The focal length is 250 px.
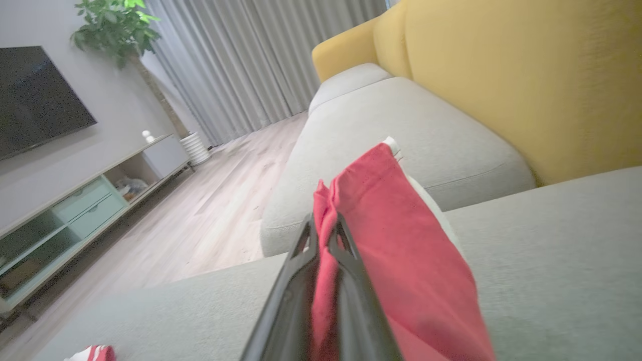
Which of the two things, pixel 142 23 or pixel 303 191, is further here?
pixel 142 23

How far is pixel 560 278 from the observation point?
7.79 inches

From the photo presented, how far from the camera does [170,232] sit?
163.7 centimetres

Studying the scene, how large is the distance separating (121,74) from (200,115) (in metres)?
1.043

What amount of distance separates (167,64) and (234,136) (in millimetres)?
1210

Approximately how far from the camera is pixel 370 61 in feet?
7.503

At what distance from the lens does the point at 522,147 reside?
46.2cm

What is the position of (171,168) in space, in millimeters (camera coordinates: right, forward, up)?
(-1550, 2531, 331)

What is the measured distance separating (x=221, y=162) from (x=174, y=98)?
1.331 m

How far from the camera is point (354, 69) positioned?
2107 millimetres

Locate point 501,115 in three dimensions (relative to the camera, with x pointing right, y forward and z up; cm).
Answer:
(37.7, 51.1, 18.0)

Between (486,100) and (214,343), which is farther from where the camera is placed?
(486,100)

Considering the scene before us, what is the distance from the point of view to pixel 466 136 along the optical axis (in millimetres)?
508

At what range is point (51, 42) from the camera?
1997 mm

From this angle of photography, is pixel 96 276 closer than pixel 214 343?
No

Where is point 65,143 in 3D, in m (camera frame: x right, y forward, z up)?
(-2.126, 1.968, 0.476)

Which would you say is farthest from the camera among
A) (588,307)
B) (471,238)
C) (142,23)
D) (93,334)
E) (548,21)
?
(142,23)

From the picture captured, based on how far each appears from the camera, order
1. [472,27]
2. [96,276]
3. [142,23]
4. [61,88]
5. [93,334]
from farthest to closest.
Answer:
[142,23] → [61,88] → [96,276] → [472,27] → [93,334]

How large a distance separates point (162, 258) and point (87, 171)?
4.808 ft

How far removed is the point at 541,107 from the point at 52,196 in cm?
281.0

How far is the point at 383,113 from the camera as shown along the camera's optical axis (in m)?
0.781

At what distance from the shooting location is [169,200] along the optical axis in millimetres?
2297

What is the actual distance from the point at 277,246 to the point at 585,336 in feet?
1.514
